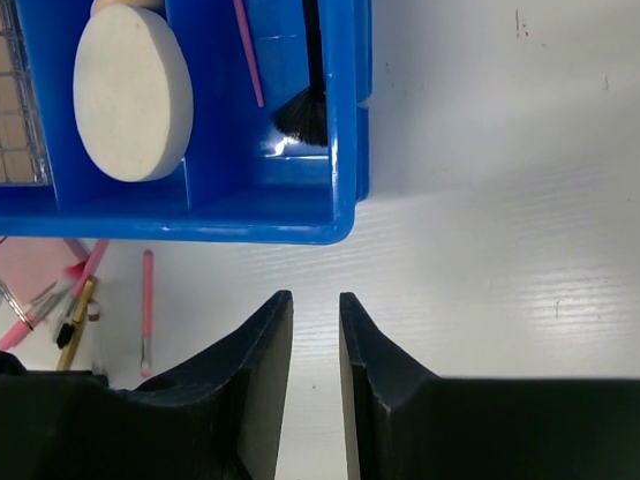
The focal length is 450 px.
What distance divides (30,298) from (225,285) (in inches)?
6.39

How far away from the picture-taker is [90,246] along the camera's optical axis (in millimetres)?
335

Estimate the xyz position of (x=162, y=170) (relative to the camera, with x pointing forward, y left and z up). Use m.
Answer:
(0.229, 0.079, 0.035)

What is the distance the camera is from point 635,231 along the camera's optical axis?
24.3 cm

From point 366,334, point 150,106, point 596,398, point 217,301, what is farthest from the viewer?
point 217,301

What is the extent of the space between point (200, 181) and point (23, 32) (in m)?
0.116

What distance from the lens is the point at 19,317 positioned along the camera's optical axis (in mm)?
372

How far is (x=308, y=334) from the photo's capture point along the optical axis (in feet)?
0.425

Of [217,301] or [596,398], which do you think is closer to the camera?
[596,398]

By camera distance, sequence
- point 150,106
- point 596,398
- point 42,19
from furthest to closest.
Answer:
point 42,19, point 150,106, point 596,398

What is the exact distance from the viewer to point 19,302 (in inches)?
14.34

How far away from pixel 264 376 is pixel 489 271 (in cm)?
22.0

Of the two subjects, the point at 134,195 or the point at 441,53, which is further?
the point at 134,195

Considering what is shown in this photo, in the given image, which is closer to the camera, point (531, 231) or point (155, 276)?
point (531, 231)

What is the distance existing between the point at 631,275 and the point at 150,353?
33.0cm

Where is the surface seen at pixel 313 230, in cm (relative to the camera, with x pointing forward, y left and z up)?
(19.9, 0.3, 0.4)

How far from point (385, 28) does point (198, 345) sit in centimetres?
24.8

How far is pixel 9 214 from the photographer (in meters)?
0.246

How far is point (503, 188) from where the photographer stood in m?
0.255

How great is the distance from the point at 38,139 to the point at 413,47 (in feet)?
0.727

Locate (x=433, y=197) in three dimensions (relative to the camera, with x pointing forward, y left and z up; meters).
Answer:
(0.266, -0.067, 0.025)

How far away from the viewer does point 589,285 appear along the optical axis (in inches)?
10.11

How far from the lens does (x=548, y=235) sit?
0.256m
